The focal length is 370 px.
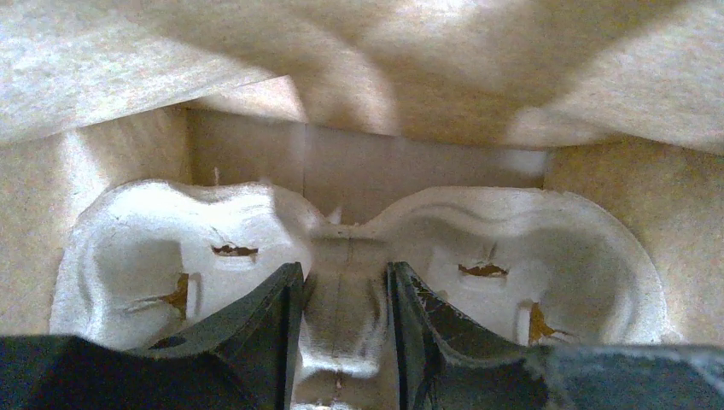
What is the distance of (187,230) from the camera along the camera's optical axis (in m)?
0.153

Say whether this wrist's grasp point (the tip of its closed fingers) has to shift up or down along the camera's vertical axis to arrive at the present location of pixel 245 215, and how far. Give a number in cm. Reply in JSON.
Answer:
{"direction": "up", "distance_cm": 2.2}

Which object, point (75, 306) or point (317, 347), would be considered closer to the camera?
point (317, 347)

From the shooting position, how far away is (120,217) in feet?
0.487

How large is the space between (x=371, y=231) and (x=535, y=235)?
0.223ft

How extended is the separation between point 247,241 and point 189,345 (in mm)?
89

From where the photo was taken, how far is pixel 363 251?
139 millimetres

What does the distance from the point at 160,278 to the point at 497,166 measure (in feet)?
0.567

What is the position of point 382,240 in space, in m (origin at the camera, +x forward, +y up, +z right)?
(0.140, -0.012, 0.006)

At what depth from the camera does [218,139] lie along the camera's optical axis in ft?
0.677

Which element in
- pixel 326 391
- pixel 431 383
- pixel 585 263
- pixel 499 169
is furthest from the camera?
pixel 499 169

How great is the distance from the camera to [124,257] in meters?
0.153

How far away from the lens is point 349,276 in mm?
133

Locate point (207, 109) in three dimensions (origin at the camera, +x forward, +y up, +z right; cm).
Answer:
(20.1, 5.4, -8.9)

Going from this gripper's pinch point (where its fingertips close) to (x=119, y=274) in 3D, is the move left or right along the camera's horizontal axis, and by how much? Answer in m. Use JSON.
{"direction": "left", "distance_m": 0.097}

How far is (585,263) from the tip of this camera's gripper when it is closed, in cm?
9.7

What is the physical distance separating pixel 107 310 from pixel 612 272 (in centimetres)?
20.8

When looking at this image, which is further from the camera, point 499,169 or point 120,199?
point 499,169

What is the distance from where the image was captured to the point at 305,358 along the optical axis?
0.129m

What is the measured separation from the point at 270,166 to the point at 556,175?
0.153 metres

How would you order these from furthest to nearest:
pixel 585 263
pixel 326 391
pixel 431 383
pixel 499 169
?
pixel 499 169 > pixel 585 263 > pixel 326 391 > pixel 431 383

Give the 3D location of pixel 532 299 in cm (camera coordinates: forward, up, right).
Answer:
(16.2, -4.0, 7.3)

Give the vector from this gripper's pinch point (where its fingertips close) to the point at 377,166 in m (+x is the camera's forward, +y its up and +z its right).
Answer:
(0.053, 0.048, 0.013)

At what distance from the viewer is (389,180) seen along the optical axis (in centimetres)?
20.2

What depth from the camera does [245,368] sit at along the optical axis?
70mm

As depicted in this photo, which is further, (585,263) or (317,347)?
(585,263)

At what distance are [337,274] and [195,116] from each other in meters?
0.134
